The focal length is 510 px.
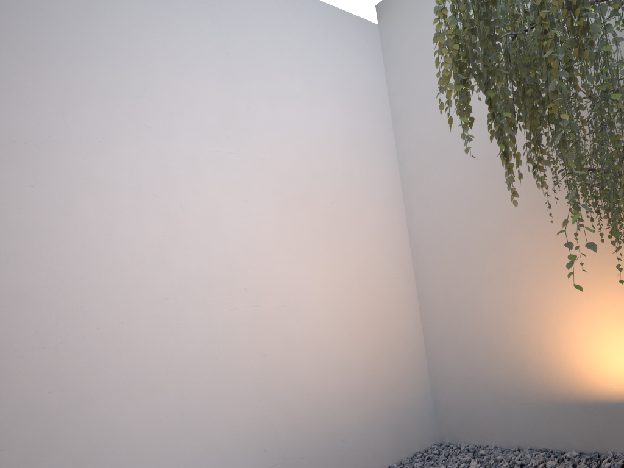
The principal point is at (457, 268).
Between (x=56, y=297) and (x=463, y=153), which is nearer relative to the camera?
(x=56, y=297)

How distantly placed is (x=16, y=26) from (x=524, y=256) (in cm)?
274

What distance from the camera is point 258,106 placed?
10.1ft

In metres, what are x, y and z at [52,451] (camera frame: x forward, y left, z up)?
(2.09, 1.63, -0.74)

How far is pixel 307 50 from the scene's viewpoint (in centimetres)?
342

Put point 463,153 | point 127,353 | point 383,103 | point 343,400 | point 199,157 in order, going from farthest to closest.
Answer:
point 383,103 → point 463,153 → point 343,400 → point 199,157 → point 127,353

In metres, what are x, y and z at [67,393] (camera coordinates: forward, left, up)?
(2.15, 1.63, -0.52)

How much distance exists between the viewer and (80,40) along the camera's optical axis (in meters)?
2.41

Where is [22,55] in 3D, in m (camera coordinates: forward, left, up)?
(2.23, 1.90, 0.93)

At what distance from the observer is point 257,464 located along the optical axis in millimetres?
2716

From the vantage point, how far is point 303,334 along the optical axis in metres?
3.05

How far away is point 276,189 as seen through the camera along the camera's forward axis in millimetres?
3070

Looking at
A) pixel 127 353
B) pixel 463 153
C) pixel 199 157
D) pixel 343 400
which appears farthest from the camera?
pixel 463 153

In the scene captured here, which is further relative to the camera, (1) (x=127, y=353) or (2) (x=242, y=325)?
(2) (x=242, y=325)

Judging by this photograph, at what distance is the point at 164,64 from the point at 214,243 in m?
0.97

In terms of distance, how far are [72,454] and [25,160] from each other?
4.14ft

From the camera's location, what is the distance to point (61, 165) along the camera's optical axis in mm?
2271

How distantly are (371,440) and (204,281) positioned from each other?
145cm

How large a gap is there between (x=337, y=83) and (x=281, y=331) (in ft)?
5.84

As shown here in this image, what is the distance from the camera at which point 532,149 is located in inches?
68.7

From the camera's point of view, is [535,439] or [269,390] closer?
[269,390]

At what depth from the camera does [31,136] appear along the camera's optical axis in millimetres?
2204

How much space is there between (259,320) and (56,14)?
1721 millimetres
